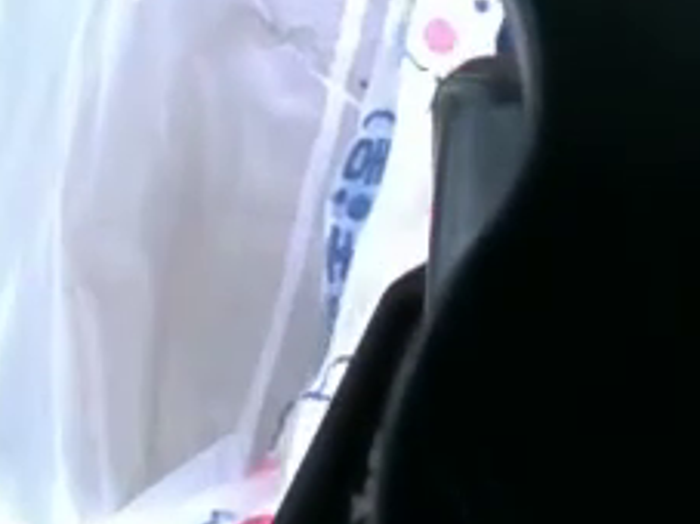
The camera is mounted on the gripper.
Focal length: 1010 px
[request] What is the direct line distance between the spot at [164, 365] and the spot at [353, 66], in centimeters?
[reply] ~14.4 centimeters
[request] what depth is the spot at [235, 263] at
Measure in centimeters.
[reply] ~41.5 centimeters
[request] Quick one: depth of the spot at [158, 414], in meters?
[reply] ~0.428 meters
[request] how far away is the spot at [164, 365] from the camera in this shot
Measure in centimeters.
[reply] ~42.9 centimeters
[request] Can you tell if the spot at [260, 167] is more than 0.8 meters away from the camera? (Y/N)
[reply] N
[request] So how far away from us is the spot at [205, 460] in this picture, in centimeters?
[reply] ~40.2 centimeters
